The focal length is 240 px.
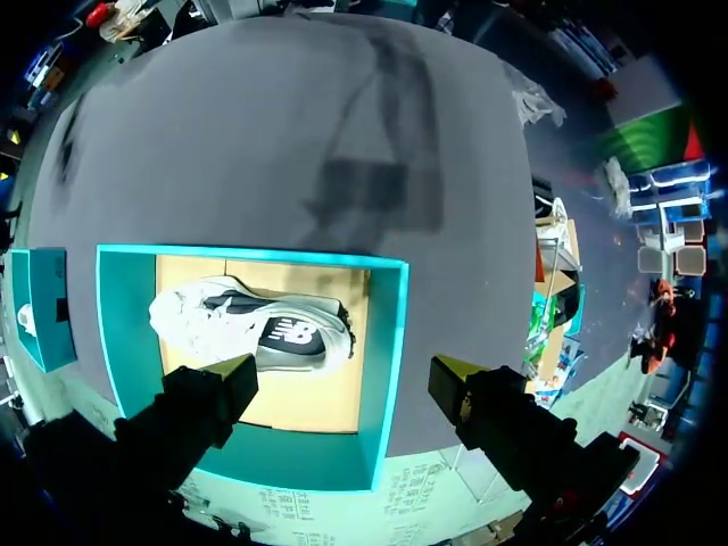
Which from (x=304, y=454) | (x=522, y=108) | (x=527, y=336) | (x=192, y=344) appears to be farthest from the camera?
(x=522, y=108)

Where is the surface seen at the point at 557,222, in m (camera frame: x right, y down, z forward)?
(0.856, -0.210, 0.726)

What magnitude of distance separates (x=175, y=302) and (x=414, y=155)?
41.1 cm

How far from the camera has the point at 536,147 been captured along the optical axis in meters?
1.223

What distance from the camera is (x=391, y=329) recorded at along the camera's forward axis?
0.225 meters

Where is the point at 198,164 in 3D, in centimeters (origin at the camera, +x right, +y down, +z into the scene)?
(-25.9, -17.9, 30.9)

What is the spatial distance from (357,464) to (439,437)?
20.3 centimetres

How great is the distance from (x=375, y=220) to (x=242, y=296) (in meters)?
0.211

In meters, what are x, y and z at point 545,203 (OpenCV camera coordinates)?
(0.814, -0.295, 0.755)

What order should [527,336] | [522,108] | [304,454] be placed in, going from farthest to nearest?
[522,108] → [527,336] → [304,454]

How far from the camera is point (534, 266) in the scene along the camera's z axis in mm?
386

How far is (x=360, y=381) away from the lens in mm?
347

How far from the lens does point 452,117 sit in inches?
13.90

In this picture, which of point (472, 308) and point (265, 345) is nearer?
point (265, 345)

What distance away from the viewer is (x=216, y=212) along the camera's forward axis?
318 mm

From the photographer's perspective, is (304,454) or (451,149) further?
(451,149)

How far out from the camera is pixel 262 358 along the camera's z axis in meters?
0.264

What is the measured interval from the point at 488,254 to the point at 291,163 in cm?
35.4

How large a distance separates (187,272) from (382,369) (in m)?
0.316

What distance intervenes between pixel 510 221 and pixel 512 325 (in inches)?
7.83

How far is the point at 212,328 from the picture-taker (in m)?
0.231

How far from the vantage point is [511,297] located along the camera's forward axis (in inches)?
14.94
